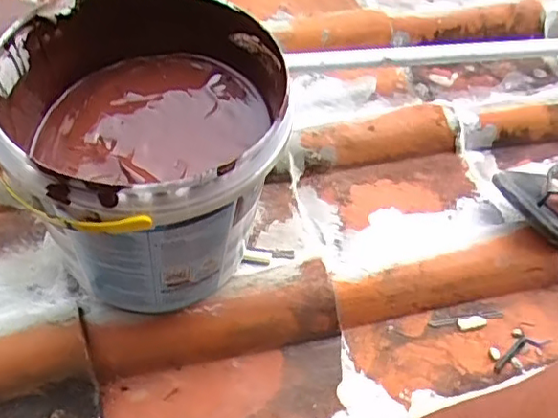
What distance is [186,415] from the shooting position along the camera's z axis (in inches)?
19.40

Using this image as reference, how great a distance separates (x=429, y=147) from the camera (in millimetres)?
714

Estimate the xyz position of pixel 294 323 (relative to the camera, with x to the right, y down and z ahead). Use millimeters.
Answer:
(13, 101, 524)

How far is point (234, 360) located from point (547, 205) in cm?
36.0

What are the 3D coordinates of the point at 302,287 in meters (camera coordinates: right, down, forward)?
(0.021, 0.070, 0.527)

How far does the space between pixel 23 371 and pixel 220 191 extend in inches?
9.08

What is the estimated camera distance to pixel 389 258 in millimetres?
638

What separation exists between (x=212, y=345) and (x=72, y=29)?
0.928 ft

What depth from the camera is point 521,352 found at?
0.58 m

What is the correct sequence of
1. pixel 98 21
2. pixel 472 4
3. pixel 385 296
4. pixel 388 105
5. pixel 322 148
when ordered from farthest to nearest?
pixel 472 4
pixel 388 105
pixel 322 148
pixel 385 296
pixel 98 21

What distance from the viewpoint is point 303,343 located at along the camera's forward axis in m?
0.54

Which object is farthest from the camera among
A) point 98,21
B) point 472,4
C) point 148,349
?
point 472,4

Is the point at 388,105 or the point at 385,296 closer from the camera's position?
the point at 385,296

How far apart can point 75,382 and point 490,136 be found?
0.56 meters

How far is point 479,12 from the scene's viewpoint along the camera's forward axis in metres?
0.93

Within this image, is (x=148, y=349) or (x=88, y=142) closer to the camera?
(x=88, y=142)

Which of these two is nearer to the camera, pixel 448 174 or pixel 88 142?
pixel 88 142

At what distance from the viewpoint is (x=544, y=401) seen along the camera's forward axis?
23.2 centimetres

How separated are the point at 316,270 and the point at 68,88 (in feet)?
0.86

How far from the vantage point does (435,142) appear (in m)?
0.72

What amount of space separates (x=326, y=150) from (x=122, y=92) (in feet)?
0.86

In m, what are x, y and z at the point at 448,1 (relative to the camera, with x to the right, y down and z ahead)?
(0.258, -0.316, 0.910)

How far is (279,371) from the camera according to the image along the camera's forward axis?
52.3 cm
